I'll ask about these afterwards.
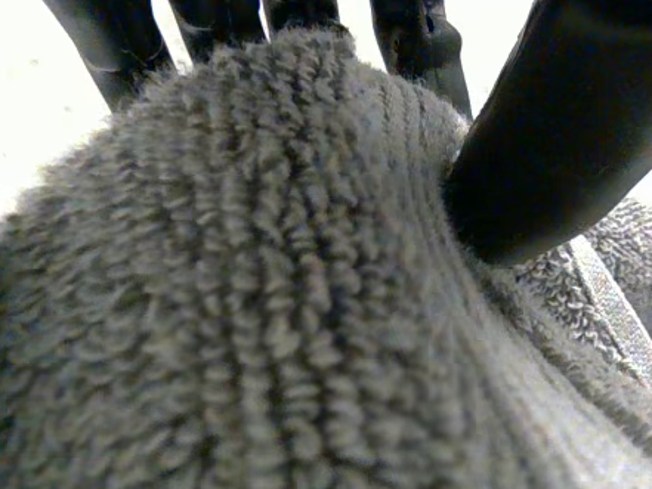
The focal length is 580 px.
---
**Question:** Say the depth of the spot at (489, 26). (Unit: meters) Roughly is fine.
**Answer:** About 0.86m.

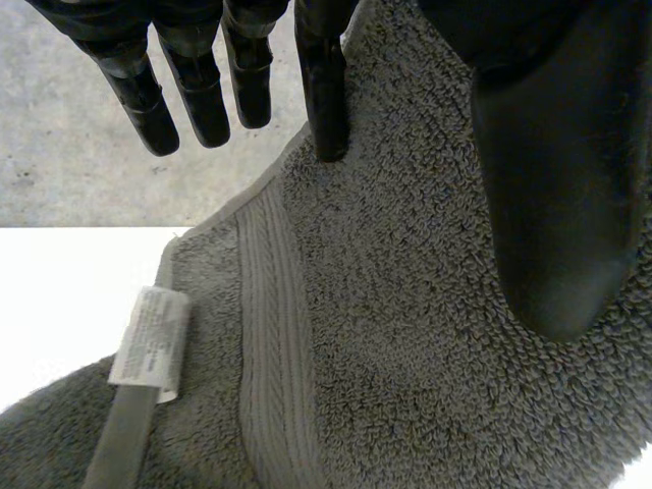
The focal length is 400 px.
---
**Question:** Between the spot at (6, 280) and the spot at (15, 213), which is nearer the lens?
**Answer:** The spot at (6, 280).

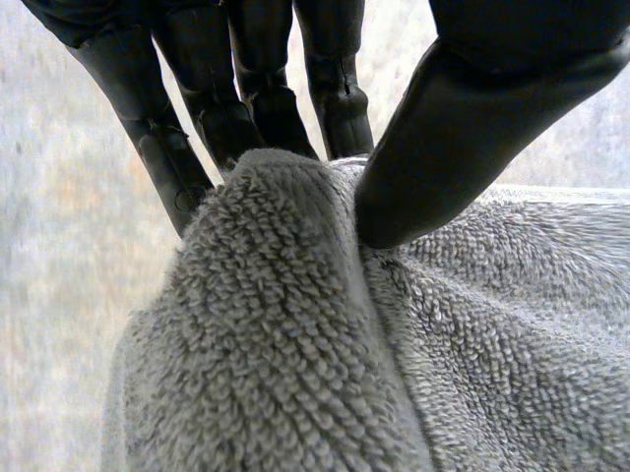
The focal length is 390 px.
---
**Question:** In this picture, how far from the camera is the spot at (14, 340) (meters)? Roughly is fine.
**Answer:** About 0.48m.

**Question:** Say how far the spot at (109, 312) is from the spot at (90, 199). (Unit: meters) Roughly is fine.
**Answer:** About 0.16m.

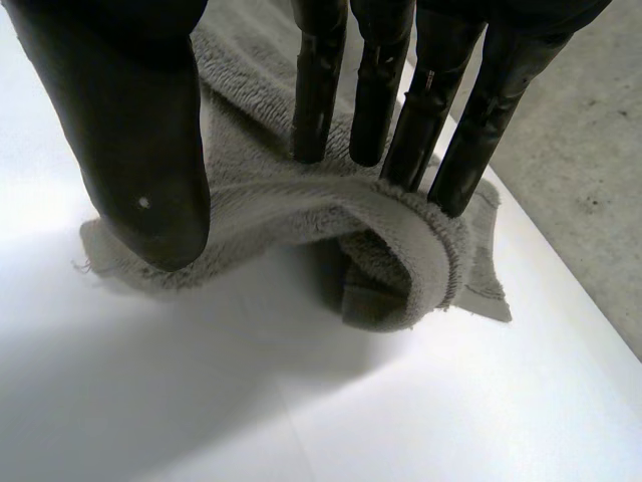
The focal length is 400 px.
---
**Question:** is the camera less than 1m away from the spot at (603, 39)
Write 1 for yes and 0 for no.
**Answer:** 1

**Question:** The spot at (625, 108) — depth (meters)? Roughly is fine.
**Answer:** About 0.50m.

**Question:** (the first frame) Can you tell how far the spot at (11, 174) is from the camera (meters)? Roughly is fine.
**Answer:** About 0.61m.

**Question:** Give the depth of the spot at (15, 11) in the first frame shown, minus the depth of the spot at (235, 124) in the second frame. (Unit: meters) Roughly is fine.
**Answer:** -0.25m.

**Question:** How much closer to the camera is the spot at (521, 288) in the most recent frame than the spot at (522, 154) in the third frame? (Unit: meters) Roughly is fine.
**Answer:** 0.35m.

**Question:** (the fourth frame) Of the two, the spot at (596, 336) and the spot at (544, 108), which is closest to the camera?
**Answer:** The spot at (596, 336).

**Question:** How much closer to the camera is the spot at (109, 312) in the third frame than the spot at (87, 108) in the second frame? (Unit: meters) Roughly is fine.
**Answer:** 0.08m.

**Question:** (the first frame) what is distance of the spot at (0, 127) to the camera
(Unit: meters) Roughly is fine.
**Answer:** About 0.60m.

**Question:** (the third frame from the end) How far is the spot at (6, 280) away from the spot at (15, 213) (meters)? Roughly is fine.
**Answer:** About 0.18m.

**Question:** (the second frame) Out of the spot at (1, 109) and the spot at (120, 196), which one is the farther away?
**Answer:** The spot at (120, 196).

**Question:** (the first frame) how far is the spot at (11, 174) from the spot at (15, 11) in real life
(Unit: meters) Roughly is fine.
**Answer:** About 0.16m.

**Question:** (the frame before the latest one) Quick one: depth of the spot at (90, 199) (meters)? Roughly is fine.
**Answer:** About 0.52m.

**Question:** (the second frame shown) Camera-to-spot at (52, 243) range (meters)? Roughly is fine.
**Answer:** About 0.55m.

